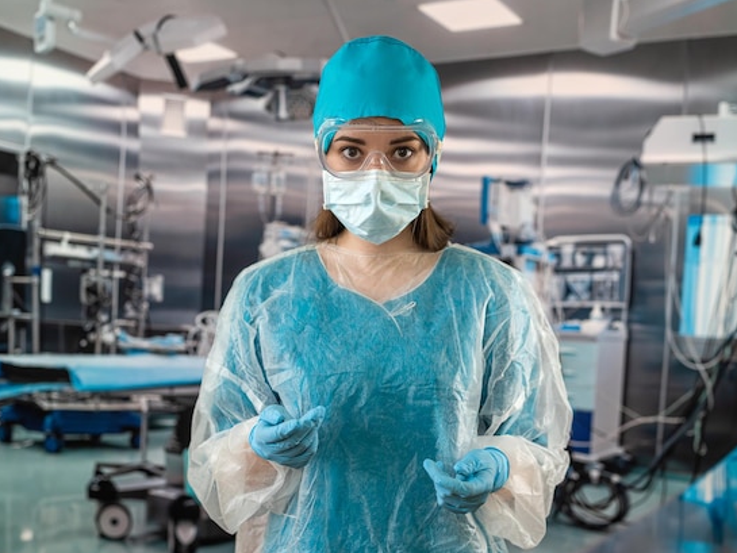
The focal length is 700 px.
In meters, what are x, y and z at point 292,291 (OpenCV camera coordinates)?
(-0.12, 0.02, 1.13)

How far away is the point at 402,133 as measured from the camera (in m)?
1.11

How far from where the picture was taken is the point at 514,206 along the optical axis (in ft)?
13.4

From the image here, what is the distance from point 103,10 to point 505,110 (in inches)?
130

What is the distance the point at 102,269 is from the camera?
5573 mm

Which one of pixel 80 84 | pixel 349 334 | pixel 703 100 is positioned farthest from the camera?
pixel 80 84

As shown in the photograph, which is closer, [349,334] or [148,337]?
[349,334]

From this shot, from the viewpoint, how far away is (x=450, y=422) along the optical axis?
106 cm

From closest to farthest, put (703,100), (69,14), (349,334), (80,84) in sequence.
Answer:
1. (349,334)
2. (69,14)
3. (703,100)
4. (80,84)

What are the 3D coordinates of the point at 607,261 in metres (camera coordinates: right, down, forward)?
(1.80, -0.11, 5.26)

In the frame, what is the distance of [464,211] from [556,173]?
2.88ft

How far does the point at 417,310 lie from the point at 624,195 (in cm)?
472

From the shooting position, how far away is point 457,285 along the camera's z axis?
114cm

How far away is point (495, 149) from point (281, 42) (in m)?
2.05

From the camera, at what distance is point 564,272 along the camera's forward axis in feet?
17.7

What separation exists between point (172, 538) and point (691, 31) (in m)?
4.76

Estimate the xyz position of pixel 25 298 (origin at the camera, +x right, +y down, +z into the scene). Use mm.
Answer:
(-2869, 181, 5865)

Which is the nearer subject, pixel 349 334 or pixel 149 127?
pixel 349 334

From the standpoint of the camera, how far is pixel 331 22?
5496mm

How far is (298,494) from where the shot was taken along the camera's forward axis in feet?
3.59

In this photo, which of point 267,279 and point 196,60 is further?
point 196,60

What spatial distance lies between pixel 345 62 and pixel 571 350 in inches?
138

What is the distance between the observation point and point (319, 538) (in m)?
1.06
